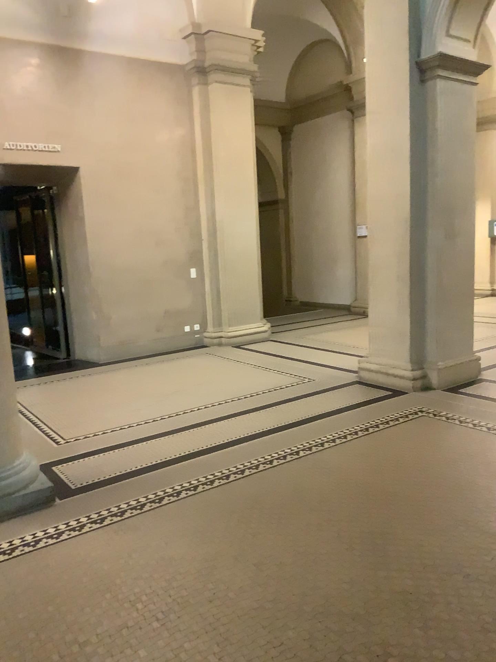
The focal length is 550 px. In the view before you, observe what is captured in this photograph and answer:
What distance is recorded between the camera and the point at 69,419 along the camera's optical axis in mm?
4852

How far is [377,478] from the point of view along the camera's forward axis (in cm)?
355

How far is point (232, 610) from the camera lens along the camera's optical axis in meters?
2.34

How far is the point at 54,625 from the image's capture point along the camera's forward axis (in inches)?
91.1

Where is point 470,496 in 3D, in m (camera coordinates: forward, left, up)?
(3.22, -1.31, -1.01)

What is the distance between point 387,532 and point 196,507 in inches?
43.7

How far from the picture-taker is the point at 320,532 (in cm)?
292

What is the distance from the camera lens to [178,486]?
3.57 m

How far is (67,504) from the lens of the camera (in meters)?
3.40

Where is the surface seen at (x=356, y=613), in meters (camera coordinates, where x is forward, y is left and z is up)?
(2.29, -0.46, -1.20)

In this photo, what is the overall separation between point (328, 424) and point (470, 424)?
111 centimetres

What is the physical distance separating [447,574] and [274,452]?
1723mm

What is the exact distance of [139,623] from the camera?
230 cm

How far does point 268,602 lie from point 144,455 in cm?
198

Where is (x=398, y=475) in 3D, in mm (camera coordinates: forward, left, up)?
(3570, -979, -986)

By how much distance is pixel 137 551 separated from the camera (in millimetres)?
2830
